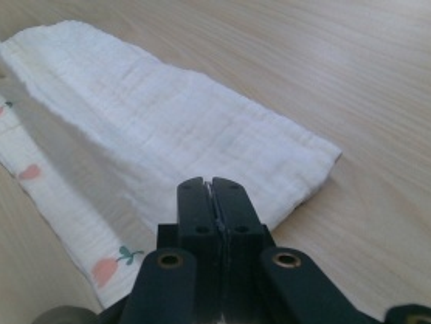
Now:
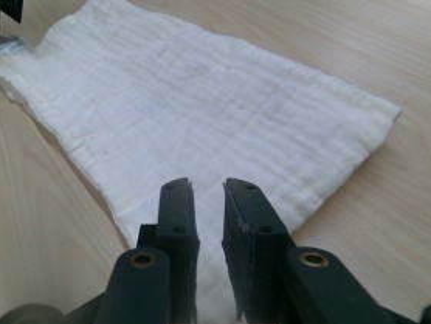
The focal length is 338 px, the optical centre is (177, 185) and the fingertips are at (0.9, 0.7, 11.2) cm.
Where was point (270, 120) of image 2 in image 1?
[223, 153]
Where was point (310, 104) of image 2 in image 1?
[260, 140]
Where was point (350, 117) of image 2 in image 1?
[295, 154]
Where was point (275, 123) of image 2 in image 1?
[227, 156]
